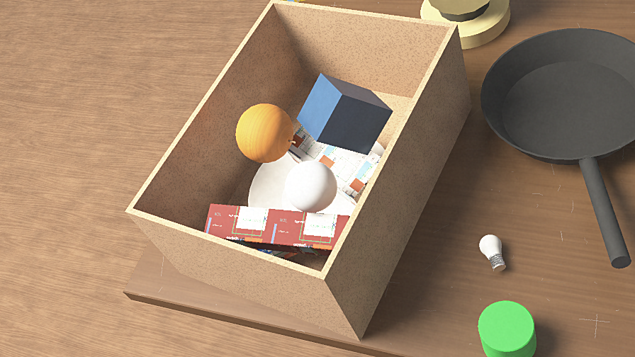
I need the actual distance from the bulb at column 492, row 251 to the box at column 276, row 229, not the on-screen one. In inches, please.
=> 10.9 inches
What is the depth value of the bulb at column 492, row 251, in inches?
=> 36.3 inches
What's the camera depth reading for the box at column 276, row 229, in inches?
=> 36.9 inches
How much extra depth does the spot at pixel column 135, row 22 have over the ball at column 311, row 186, in inches?
=> 67.5 inches
